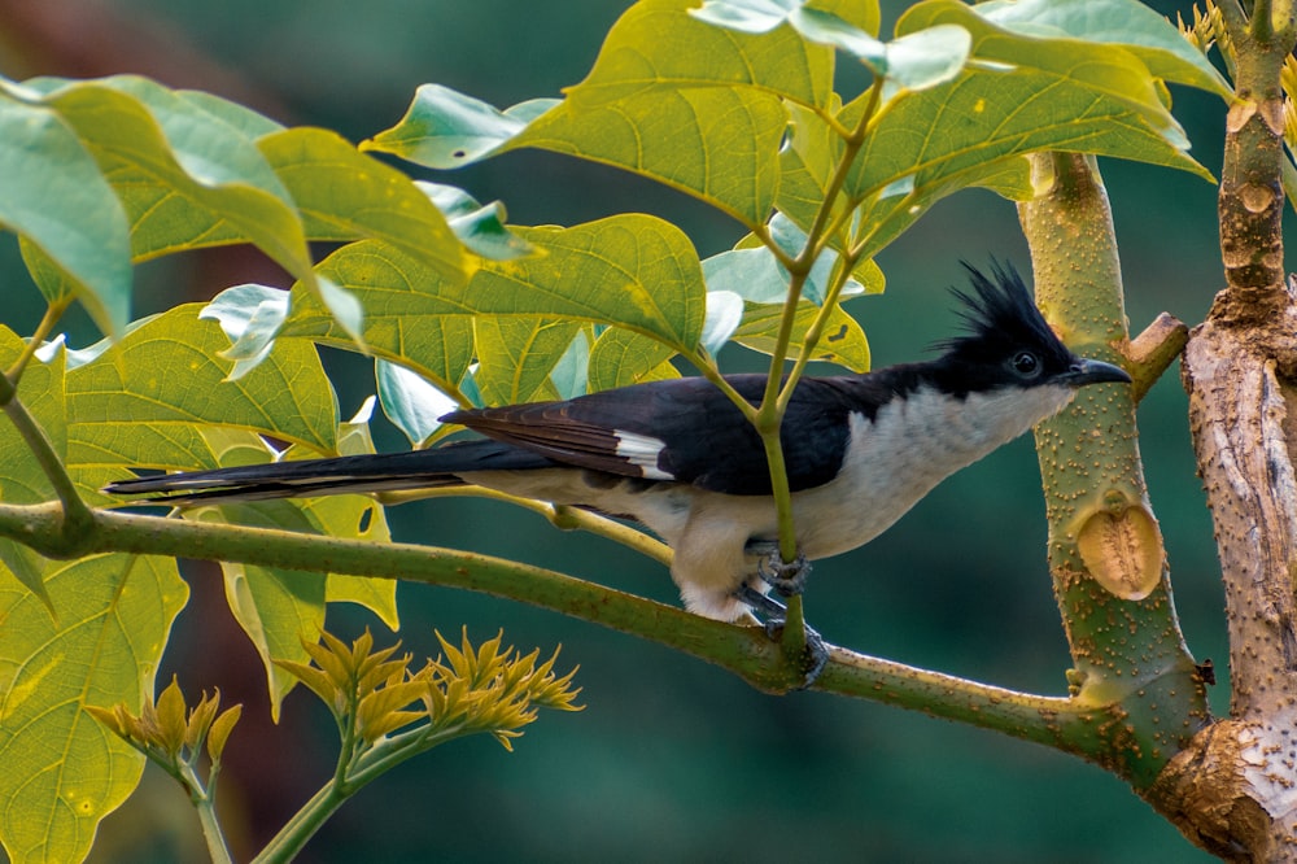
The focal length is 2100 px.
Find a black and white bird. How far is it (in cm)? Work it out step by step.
Position in the image: (721, 452)
Opposite edges: (107, 491), (1126, 382)
Apparent span = √((1126 - 107)² + (491 - 382)²) = 1025 px
Actual span ≈ 32.0 cm
Distance = focal length × actual span / apparent span = 2100 × 32.0 / 1025 = 65.6 cm
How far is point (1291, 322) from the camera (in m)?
0.559
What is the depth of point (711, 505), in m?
0.654
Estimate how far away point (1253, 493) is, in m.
0.549
